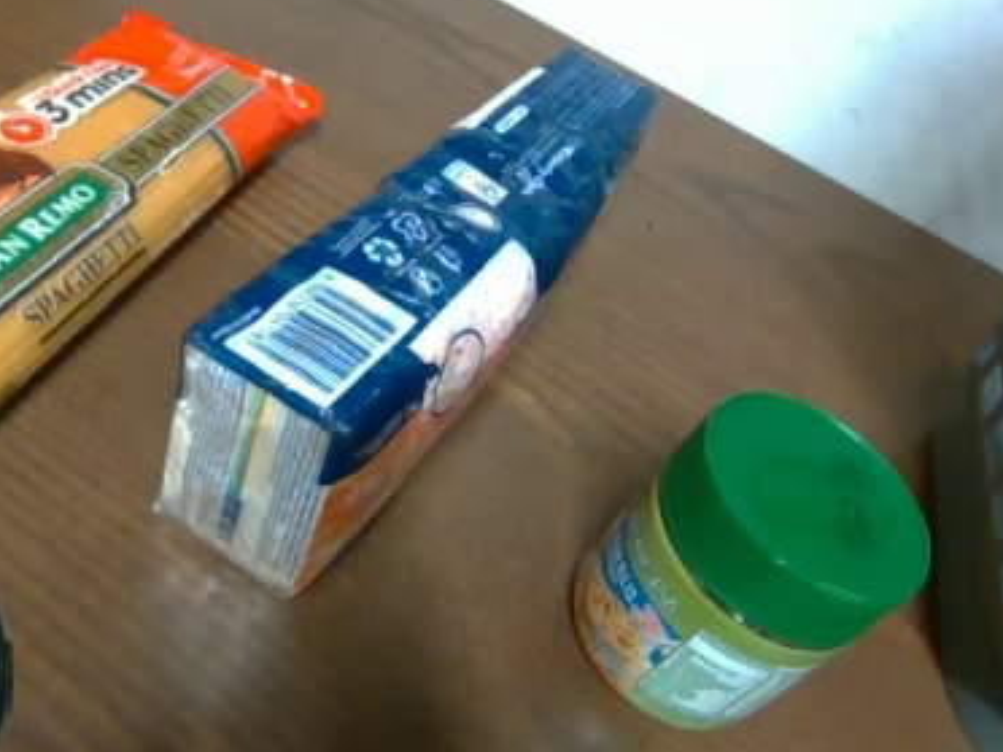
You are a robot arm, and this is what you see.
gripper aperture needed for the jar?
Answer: 62 millimetres
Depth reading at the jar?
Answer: 215 millimetres
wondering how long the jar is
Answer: 100 millimetres
